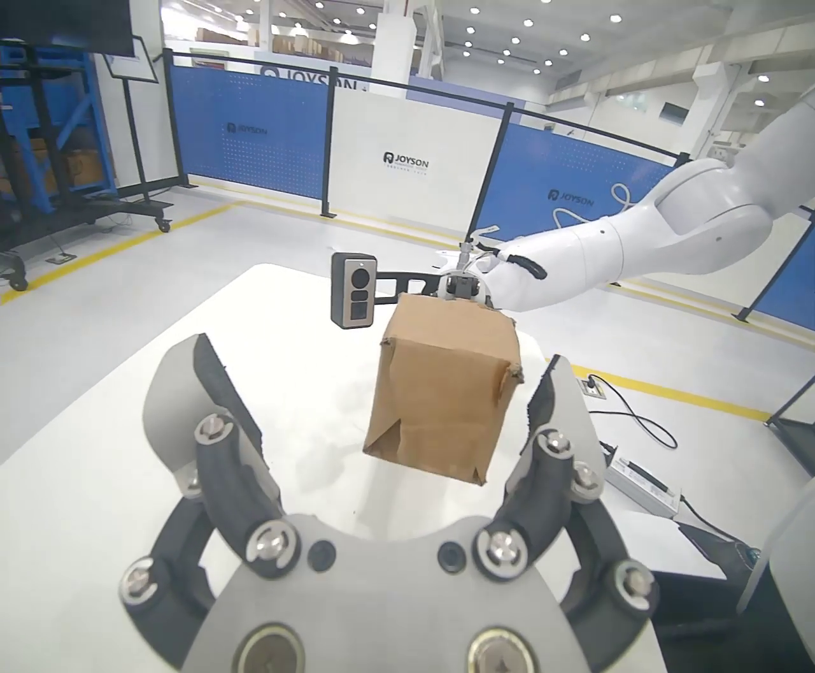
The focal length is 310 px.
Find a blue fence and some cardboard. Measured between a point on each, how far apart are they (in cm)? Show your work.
Blue fence: at (250, 129), depth ~ 264.1 cm
Cardboard: at (448, 377), depth ~ 15.6 cm
Gap in the image plane ~ 231.1 cm
Depth gap = 264.1 - 15.6 = 248.5 cm
Straight-line distance = sqrt(gap in the image plane**2 + depth gap**2) = sqrt(231.1**2 + 248.5**2) = 339.4 cm
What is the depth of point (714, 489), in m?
1.118
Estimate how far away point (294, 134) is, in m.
2.613
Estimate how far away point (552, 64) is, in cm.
473.7
